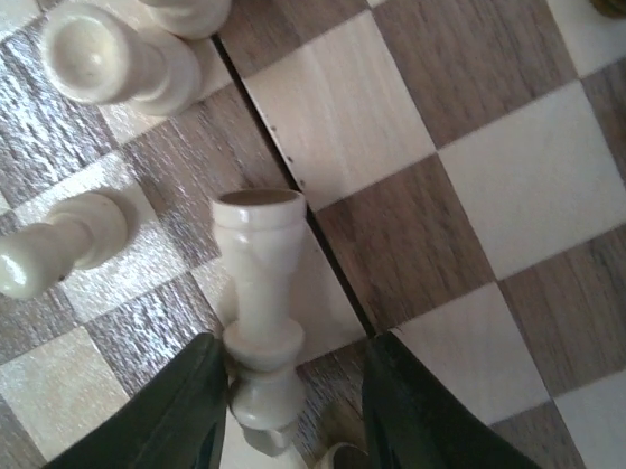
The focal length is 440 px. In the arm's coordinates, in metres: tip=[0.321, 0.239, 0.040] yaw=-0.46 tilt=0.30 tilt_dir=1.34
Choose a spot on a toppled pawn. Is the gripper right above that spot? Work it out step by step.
Toppled pawn: at (81, 234)
Going straight down, the gripper lands at: (294, 355)
Offset right in the picture ≈ -0.040 m
Offset up in the picture ≈ 0.028 m
Picture right, in the arm's axes = (cos(yaw), sin(yaw)) = (cos(-0.46), sin(-0.46)) = (0.896, -0.444)
Picture up, in the arm's axes = (-sin(yaw), cos(yaw)) = (0.444, 0.896)
Move = offset right × picture right + offset up × picture up = -0.040 × (0.896, -0.444) + 0.028 × (0.444, 0.896) = (-0.023, 0.043) m
New position = tip + move = (0.321, 0.239) + (-0.023, 0.043) = (0.298, 0.282) m
Length of the move = √((-0.023)² + 0.043²) = 0.049 m
Lined up (within 0.02 m)? 0.049 ≥ 0.02, so no
